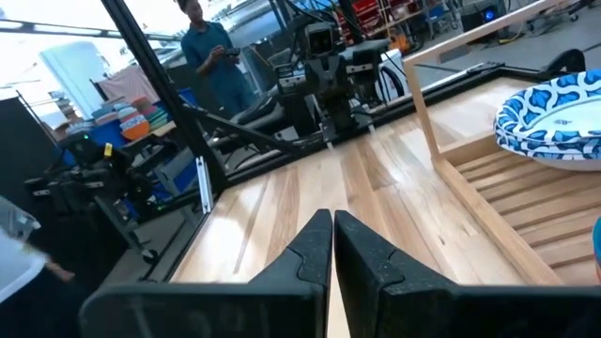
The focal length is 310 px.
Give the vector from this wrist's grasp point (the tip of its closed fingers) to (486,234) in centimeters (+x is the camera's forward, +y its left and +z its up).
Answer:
(20.6, -18.0, -4.7)

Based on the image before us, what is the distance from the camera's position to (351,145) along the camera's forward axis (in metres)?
0.73

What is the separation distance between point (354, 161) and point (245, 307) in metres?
0.61

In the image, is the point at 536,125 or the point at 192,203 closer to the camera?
the point at 536,125

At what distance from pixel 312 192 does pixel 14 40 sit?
4344 mm

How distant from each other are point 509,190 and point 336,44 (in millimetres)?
382

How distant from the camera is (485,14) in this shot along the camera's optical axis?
5.14 m

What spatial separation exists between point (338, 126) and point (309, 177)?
0.605 feet

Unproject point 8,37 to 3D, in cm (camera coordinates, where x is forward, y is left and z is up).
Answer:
(320.7, 313.3, 143.0)

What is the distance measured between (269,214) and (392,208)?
0.24m

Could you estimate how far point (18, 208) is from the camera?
2.36 m

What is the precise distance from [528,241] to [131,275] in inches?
125.37

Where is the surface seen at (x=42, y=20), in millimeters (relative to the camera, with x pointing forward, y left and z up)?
(3412, 2962, 1717)

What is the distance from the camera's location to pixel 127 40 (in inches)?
26.90

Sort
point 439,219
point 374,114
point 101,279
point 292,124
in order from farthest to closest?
point 101,279
point 292,124
point 374,114
point 439,219

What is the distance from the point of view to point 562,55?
21.58 inches

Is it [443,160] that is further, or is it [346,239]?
[443,160]

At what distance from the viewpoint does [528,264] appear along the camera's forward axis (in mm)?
255

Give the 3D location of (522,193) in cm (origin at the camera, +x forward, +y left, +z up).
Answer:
(34.6, -25.0, -2.5)

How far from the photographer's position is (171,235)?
3.40 metres

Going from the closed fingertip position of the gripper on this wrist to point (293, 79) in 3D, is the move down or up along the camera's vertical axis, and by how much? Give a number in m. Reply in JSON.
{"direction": "up", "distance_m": 0.192}

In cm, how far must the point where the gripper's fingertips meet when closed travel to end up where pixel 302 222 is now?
39.8

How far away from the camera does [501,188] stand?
1.209 ft

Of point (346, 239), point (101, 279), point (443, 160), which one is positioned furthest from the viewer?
point (101, 279)

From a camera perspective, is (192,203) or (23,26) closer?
(192,203)

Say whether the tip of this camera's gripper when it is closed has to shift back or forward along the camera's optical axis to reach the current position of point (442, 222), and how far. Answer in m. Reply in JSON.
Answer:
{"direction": "forward", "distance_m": 0.251}

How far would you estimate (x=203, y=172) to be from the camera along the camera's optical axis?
30.80 inches
